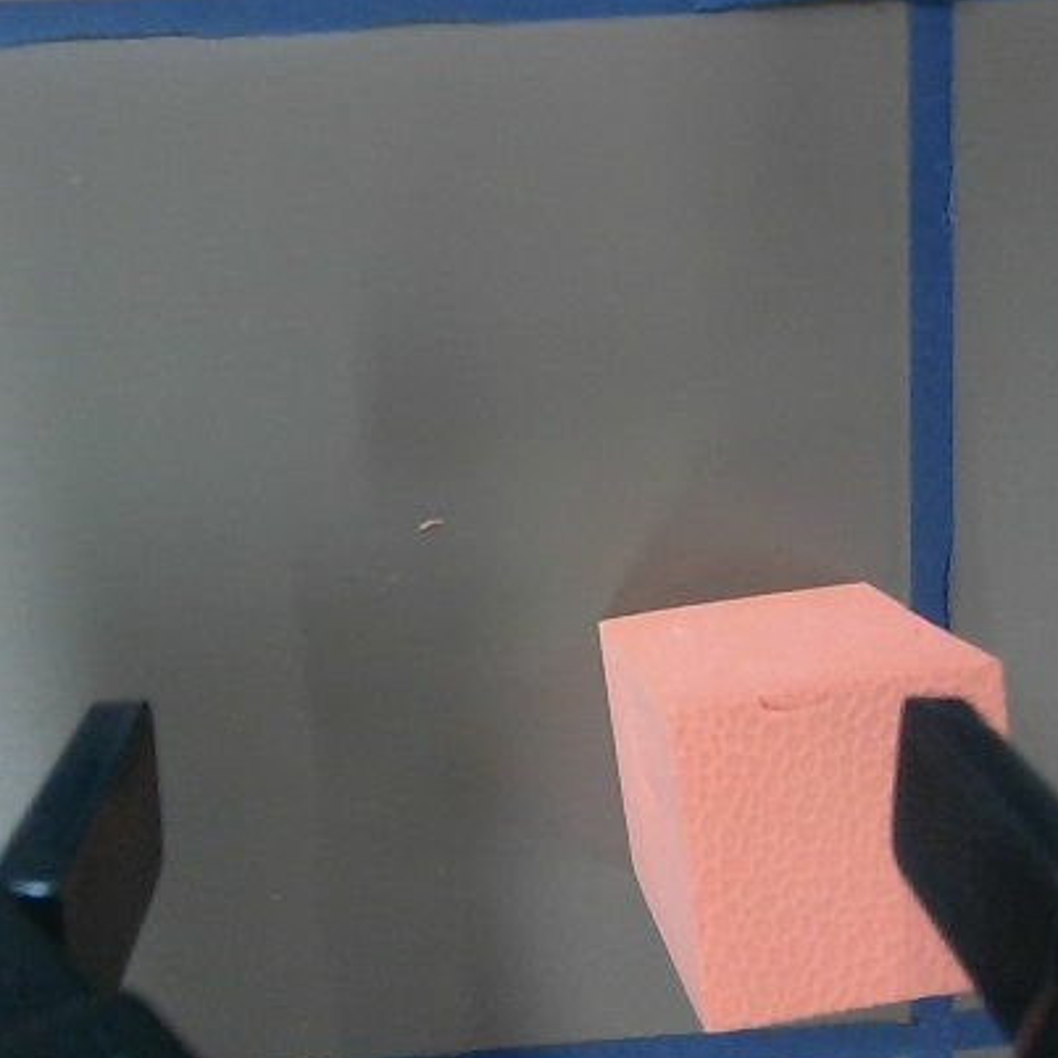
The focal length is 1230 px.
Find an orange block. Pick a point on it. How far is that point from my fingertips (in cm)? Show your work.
Where the fingertips would meet: at (522, 734), depth ≈ 15.9 cm
Orange block: at (756, 704), depth ≈ 20.8 cm
Forward = object depth - fingertip depth = 20.8 - 15.9 = 4.9 cm
Right of the fingertips ≈ 4.3 cm
Down from the fingertips ≈ 0.7 cm
Total distance = √(forward² + right² + down²) = √(4.9² + 4.3² + 0.7²) = 6.6 cm
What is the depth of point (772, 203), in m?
0.26
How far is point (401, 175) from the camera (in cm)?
25.8
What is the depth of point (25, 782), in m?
0.27
